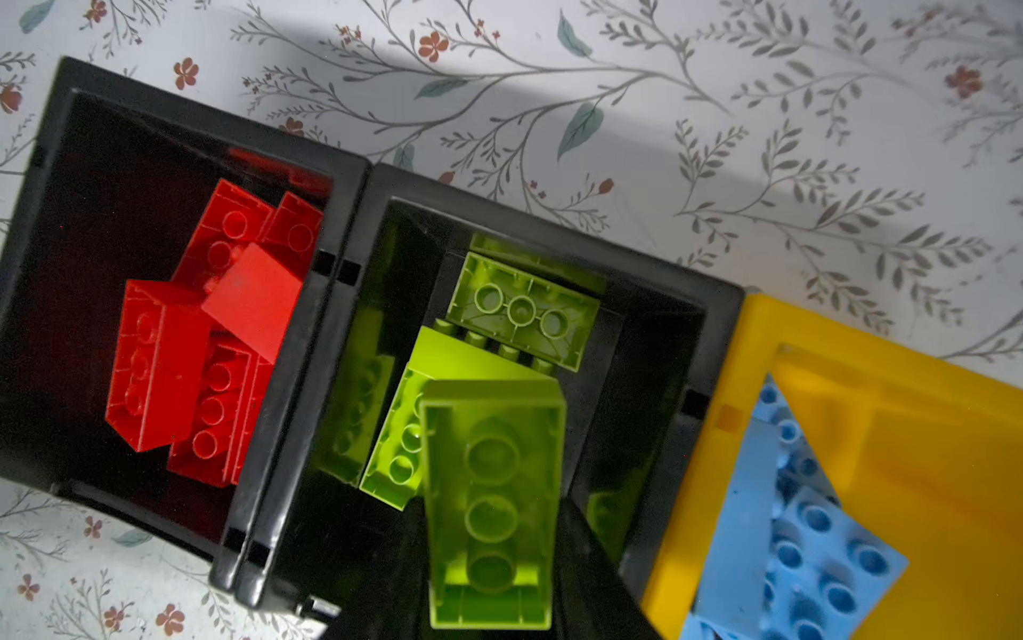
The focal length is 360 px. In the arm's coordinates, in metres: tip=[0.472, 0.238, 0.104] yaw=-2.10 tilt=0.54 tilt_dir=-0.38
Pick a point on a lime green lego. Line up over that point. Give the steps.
Lime green lego: pixel (493, 443)
Where the gripper would land: (498, 518)
Offset right in the image ≈ 0.001 m
Offset up in the image ≈ 0.022 m
Image right, in the arm's axes = (cos(yaw), sin(yaw)) = (cos(-2.10), sin(-2.10)) = (-0.505, -0.863)
Image up, in the arm's axes = (-sin(yaw), cos(yaw)) = (0.863, -0.505)
Move = offset right × image right + offset up × image up = 0.001 × (-0.505, -0.863) + 0.022 × (0.863, -0.505) = (0.018, -0.012) m
Target = tip + move = (0.472, 0.238) + (0.018, -0.012) = (0.490, 0.226) m
Distance to move = √(0.018² + (-0.012)²) = 0.022 m
Lined up to begin with (within 0.02 m)? 0.022 ≥ 0.02, so no
